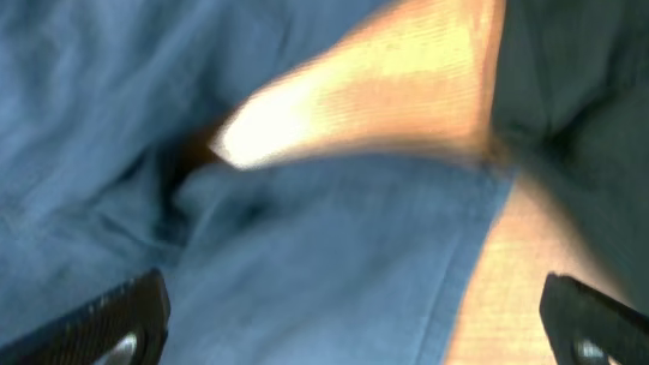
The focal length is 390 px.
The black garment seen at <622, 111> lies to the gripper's right.
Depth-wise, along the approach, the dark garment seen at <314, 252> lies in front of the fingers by 9.8 cm.
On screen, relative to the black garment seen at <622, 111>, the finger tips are lower.
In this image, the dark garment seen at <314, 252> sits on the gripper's left.
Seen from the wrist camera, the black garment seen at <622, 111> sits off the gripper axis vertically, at 1.9 cm up.
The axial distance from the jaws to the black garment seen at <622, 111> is 7.9 cm.
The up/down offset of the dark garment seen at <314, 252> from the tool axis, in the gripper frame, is 6.9 cm down.
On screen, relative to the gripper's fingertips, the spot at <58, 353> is lower.
